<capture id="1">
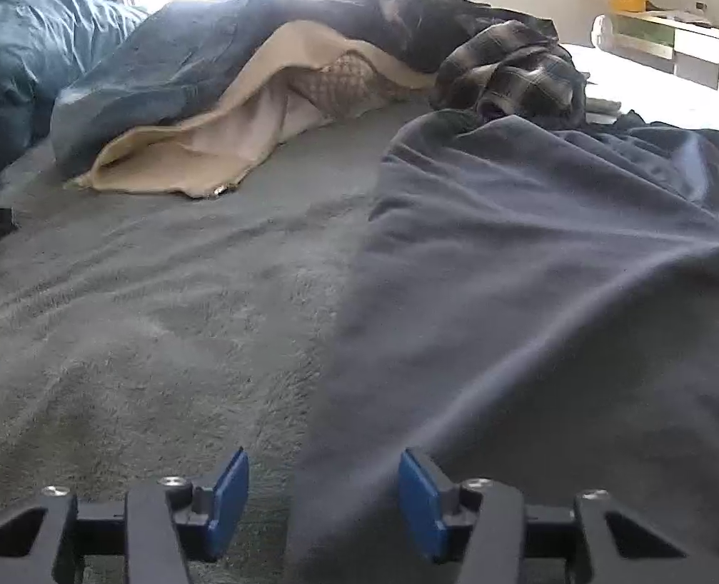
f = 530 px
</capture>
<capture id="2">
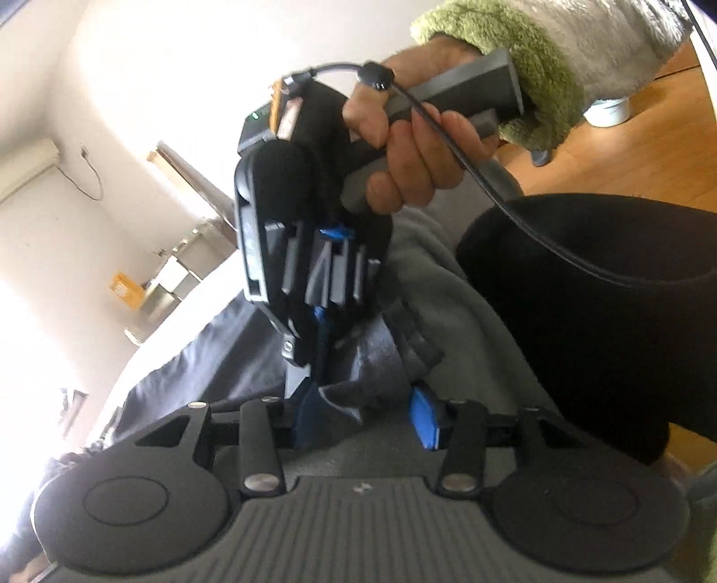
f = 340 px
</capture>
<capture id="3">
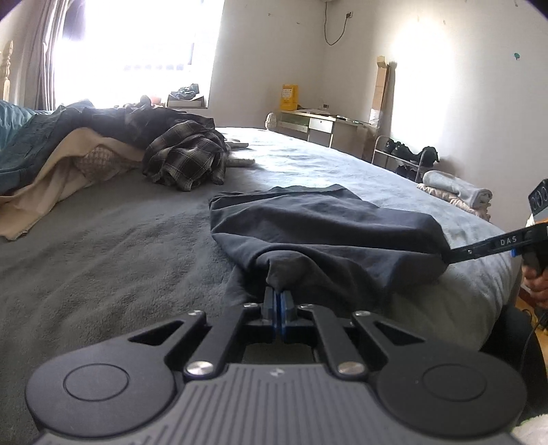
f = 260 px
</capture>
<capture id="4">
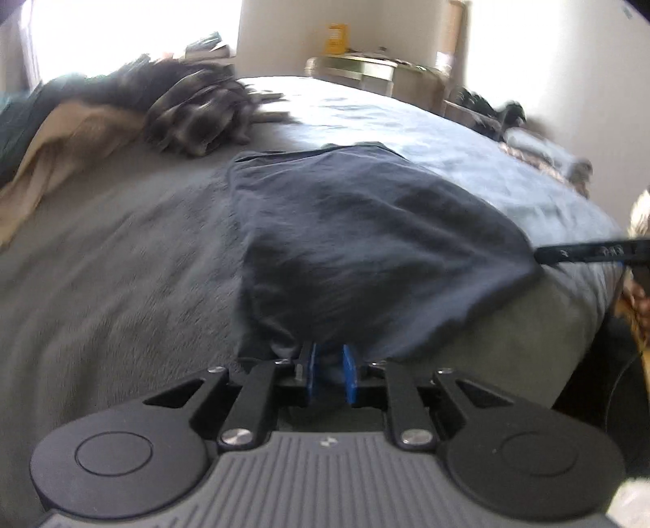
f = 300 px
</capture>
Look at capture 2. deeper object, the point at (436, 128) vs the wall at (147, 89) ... The wall at (147, 89).
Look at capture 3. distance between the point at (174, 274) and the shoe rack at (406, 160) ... 186.9 centimeters.
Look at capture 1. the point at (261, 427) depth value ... 20.0 centimeters.
